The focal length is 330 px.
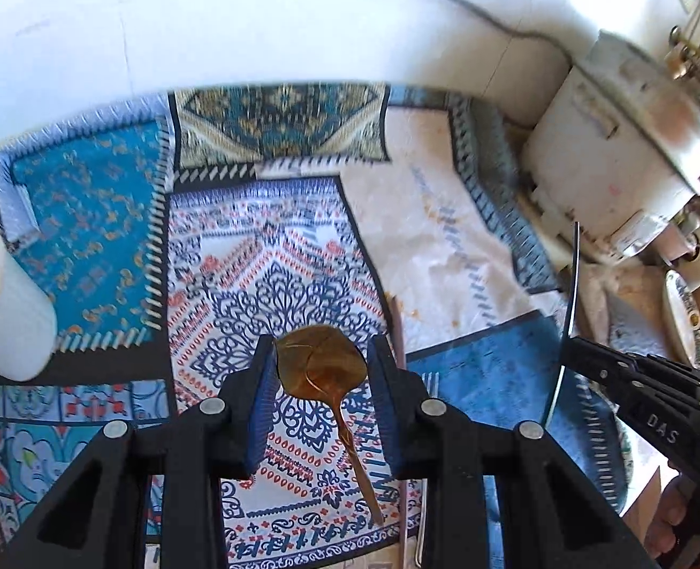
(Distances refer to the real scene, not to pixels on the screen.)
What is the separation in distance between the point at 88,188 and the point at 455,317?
1.253ft

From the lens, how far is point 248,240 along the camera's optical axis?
266 mm

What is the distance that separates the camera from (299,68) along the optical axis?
290mm

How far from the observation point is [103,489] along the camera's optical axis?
0.142ft

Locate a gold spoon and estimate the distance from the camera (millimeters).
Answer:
(321, 364), 109 millimeters

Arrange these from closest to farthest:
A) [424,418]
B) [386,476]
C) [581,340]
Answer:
[424,418] → [581,340] → [386,476]

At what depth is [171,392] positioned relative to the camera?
7.64 inches

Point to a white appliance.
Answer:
(629, 158)

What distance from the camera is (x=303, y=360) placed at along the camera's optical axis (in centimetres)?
10.9

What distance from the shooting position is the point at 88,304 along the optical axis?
0.201 meters

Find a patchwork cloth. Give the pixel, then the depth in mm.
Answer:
[99,239], 228 mm

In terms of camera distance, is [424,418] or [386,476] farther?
[386,476]

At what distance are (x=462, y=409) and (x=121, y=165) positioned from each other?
40.2cm

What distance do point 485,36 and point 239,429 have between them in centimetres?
44.0

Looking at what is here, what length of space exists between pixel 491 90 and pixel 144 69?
0.430m

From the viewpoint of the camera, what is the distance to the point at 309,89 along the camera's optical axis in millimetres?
304

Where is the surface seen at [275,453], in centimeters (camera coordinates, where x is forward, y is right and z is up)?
(19.5, -4.7, -11.3)

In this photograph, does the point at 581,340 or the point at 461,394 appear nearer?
the point at 581,340

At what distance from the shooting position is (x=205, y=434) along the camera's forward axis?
6.6cm

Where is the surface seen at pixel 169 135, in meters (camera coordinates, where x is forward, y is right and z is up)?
(0.293, -0.196, 0.161)
